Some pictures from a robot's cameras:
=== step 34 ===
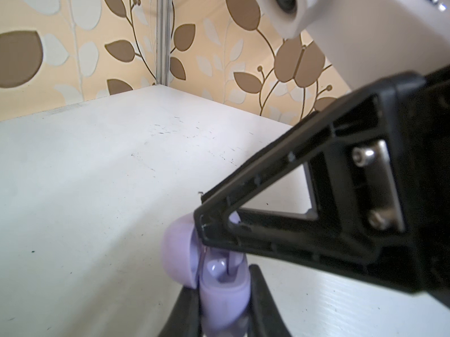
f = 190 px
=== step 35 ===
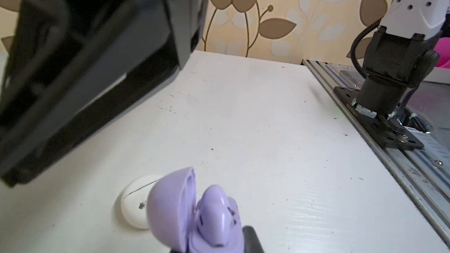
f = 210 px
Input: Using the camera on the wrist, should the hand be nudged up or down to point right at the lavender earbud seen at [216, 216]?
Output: up
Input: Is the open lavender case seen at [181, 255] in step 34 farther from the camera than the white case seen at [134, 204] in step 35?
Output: no
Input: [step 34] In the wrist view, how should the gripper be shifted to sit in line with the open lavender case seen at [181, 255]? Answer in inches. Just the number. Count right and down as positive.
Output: -0.7, -1.0
